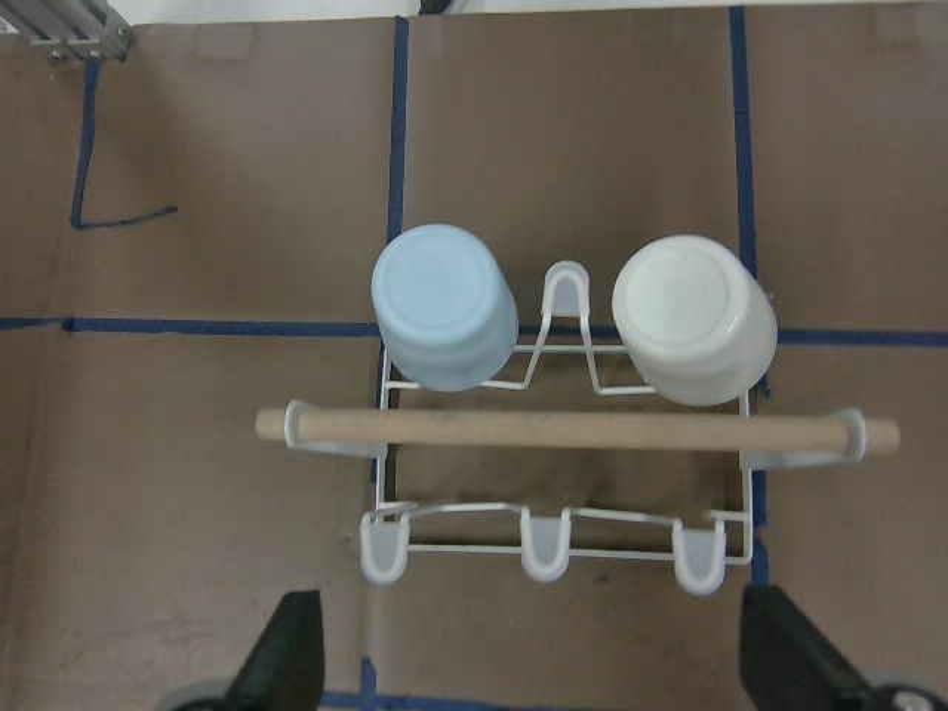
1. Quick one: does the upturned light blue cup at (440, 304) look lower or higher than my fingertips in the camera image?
Higher.
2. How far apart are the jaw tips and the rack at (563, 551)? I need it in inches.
4.9 inches.
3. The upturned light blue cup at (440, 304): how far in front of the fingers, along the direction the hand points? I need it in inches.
6.0 inches.
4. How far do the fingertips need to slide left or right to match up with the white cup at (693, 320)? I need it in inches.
Right by 3.2 inches.
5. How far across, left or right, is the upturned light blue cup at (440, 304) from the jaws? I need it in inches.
Left by 1.1 inches.
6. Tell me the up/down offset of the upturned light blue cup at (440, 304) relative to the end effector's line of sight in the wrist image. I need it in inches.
Up by 2.5 inches.
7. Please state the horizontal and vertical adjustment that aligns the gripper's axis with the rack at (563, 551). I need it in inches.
Right by 0.9 inches, down by 1.4 inches.
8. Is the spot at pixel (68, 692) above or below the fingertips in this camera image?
Below.
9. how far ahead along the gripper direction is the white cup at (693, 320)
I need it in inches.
5.6 inches.
